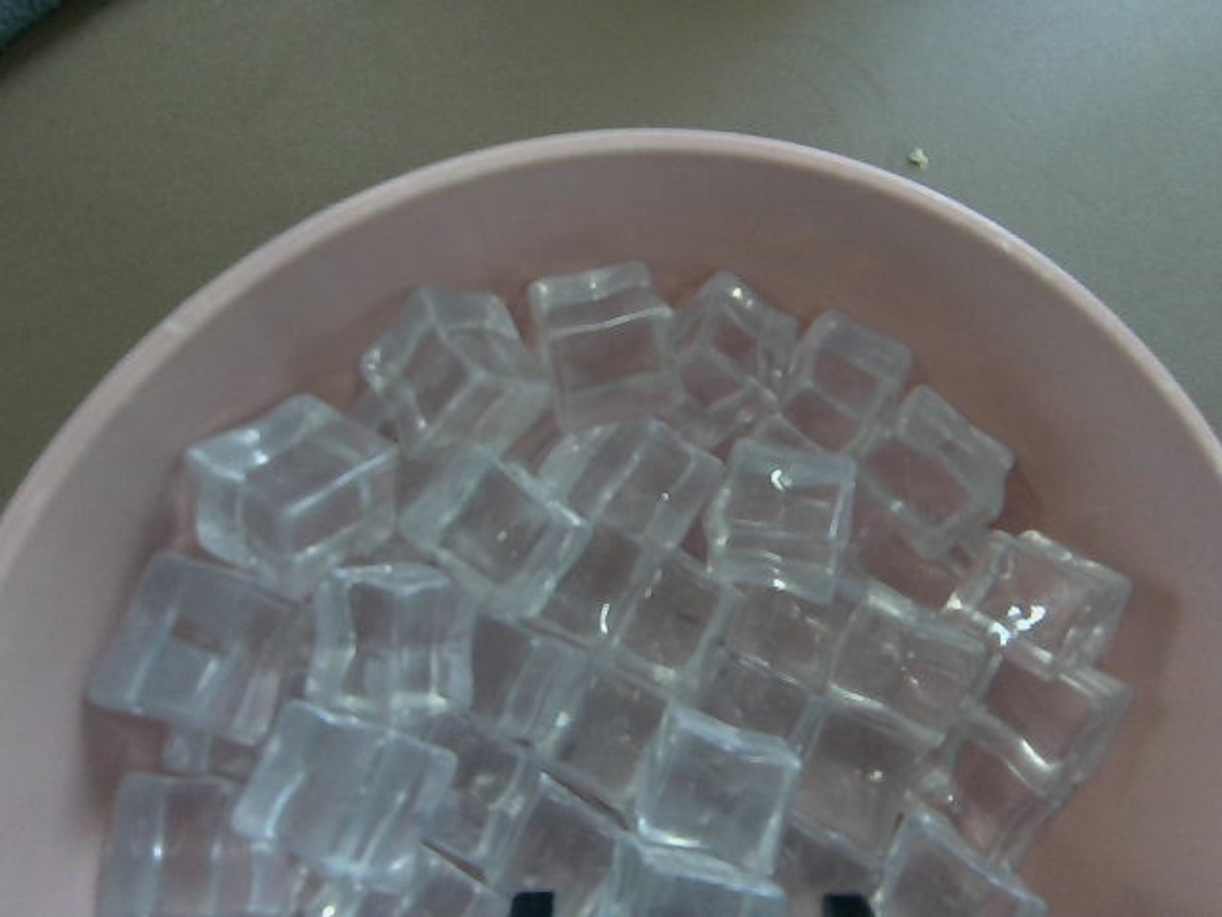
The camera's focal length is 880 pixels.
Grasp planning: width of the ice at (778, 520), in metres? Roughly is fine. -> around 0.03 metres
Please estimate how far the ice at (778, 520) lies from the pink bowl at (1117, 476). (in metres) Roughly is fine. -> around 0.06 metres
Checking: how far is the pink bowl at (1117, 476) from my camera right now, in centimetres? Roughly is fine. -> around 15 centimetres
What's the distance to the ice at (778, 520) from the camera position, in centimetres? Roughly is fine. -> around 16 centimetres
